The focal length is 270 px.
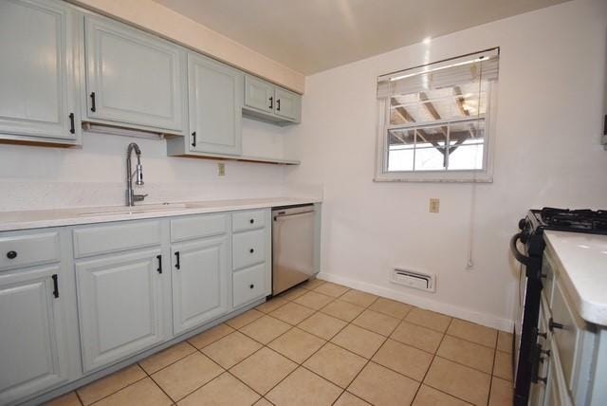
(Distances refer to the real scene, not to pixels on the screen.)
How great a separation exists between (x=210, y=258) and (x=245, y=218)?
0.42 meters

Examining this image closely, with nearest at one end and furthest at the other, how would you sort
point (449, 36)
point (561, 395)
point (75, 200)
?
point (561, 395) → point (75, 200) → point (449, 36)

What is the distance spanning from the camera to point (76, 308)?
141 centimetres

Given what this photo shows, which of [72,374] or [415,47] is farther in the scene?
[415,47]

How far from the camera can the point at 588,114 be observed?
176 centimetres

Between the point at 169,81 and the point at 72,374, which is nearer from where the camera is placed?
the point at 72,374

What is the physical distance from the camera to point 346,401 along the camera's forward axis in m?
1.42

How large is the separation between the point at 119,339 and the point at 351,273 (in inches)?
80.3

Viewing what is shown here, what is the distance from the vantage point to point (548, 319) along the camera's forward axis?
94cm

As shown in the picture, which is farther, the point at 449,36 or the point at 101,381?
the point at 449,36

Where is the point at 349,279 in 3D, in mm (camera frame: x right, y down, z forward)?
(485, 805, 2898)

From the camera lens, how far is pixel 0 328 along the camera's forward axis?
1221 millimetres

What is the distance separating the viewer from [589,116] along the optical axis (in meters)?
1.76

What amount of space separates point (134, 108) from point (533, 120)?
2724 millimetres

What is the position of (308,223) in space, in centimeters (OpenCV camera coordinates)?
(5, 21, 287)

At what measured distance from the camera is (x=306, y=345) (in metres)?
1.89

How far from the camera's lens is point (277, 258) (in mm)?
2551

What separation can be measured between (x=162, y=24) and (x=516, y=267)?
3.06 meters

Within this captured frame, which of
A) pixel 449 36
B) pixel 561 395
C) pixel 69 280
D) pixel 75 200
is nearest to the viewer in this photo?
pixel 561 395

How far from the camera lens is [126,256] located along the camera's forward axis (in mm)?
1572

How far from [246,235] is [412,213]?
1.47 m

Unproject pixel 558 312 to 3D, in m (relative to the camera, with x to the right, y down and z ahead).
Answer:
(0.75, 0.32, 0.80)

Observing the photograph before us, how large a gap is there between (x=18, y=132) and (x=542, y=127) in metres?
3.17
